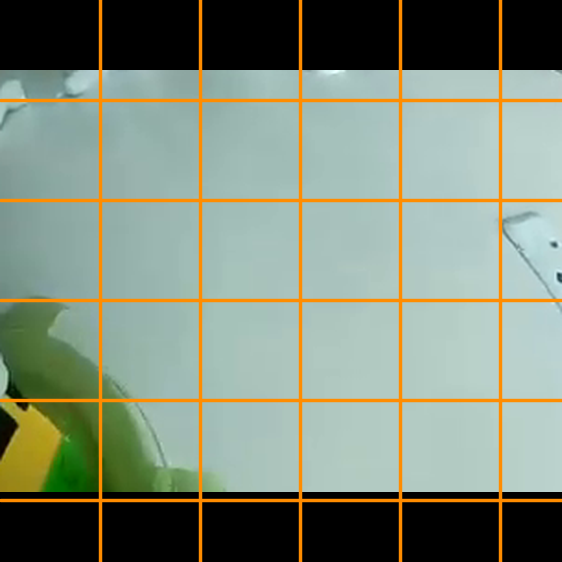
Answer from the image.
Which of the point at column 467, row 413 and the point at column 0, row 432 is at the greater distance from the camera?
point at column 467, row 413

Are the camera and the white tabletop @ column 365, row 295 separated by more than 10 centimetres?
yes

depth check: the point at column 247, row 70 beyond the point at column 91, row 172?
yes

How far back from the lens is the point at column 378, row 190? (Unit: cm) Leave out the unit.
29.3

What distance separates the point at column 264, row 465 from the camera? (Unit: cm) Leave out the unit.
17.6

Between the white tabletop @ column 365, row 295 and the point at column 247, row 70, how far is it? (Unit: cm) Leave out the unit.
35.3

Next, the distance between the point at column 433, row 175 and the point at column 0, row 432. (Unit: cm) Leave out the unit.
33.3

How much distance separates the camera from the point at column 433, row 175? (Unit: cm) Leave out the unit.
30.6

